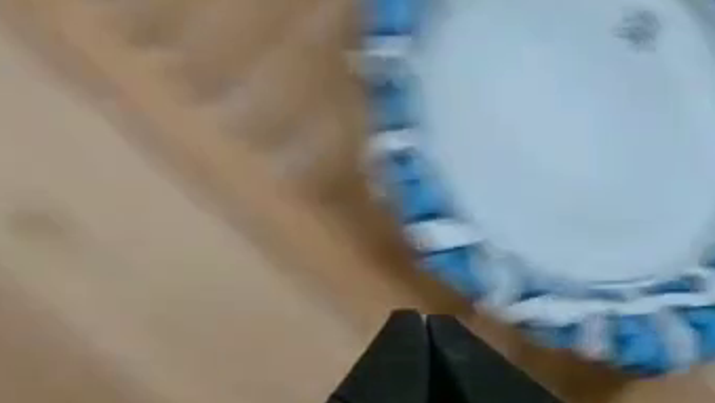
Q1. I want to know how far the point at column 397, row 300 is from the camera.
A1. approx. 243 mm

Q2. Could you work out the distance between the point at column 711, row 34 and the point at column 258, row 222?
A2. approx. 180 mm

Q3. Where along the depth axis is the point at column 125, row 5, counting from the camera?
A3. approx. 240 mm

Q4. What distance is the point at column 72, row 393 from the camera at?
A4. approx. 216 mm

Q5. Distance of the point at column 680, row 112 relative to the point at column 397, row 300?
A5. approx. 123 mm

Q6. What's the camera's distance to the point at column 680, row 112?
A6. approx. 248 mm

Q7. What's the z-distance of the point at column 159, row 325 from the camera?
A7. approx. 225 mm

